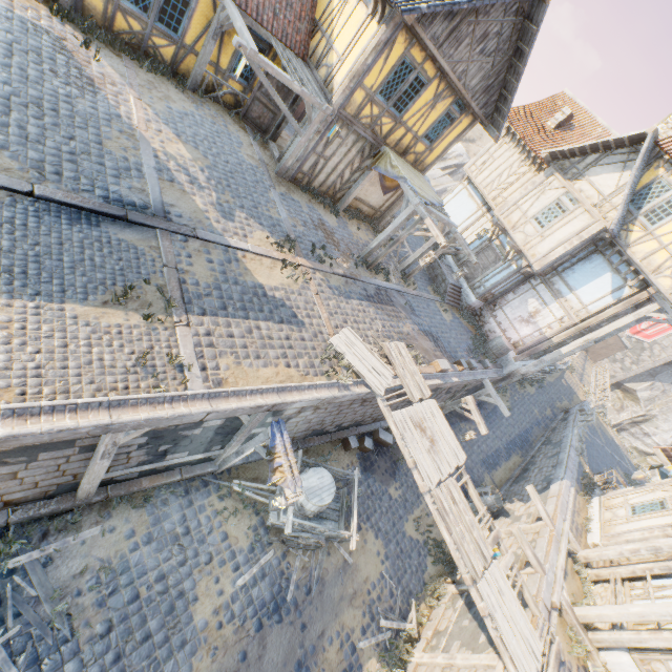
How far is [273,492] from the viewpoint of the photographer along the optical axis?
369 inches

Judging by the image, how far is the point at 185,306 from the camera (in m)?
6.68

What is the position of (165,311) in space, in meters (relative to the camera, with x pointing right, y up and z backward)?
(-3.24, 0.47, -6.37)

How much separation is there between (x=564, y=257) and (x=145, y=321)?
56.2ft

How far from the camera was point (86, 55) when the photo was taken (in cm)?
884

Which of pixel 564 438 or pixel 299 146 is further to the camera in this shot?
pixel 564 438

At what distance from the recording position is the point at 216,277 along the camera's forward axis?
25.2ft

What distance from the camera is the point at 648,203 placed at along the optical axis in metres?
13.7

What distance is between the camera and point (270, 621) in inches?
303

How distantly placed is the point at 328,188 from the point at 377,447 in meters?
10.6

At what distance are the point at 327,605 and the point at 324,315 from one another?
25.0 feet

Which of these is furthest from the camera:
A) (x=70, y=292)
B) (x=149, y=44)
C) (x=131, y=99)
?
(x=149, y=44)

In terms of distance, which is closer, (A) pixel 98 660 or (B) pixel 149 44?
(A) pixel 98 660

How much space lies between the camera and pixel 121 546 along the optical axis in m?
6.70

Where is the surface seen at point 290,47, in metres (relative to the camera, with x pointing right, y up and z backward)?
(-1.54, 9.74, -11.35)

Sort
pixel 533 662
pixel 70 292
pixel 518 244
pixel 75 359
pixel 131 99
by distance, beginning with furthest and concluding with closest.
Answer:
pixel 518 244 → pixel 131 99 → pixel 533 662 → pixel 70 292 → pixel 75 359

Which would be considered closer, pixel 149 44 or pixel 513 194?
pixel 149 44

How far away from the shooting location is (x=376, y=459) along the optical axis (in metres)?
12.8

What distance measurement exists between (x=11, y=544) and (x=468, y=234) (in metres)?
22.2

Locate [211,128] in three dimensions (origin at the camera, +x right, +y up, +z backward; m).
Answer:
(-4.11, 6.86, -11.11)

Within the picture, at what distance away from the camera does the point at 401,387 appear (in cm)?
1018

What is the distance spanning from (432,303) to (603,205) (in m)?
8.21

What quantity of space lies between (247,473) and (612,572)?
12441mm
